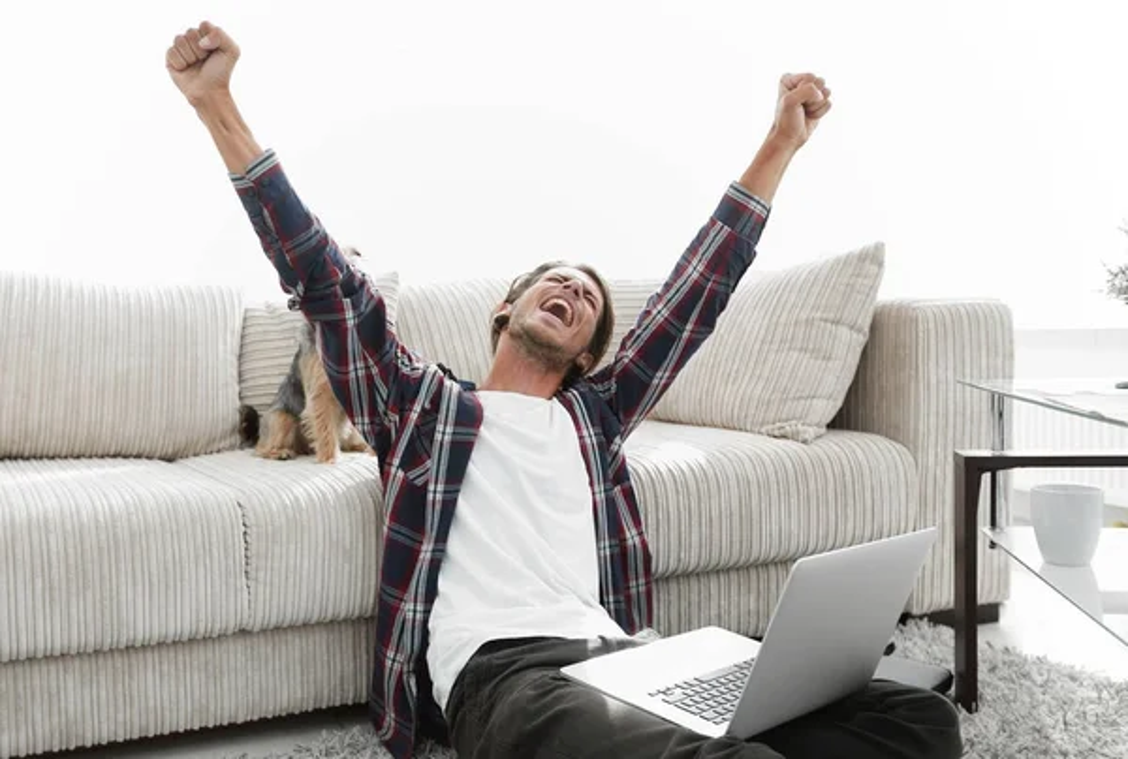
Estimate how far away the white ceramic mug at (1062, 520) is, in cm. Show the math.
Edge pixels: (1066, 484), (1066, 567)
Physical span ≈ 13.8 cm
Apparent span = 567 - 484 = 83 px
Focal length ≈ 1170 px
Distance from the camera = focal length · physical span / apparent span = 1170 · 13.8 / 83 = 194.5 cm
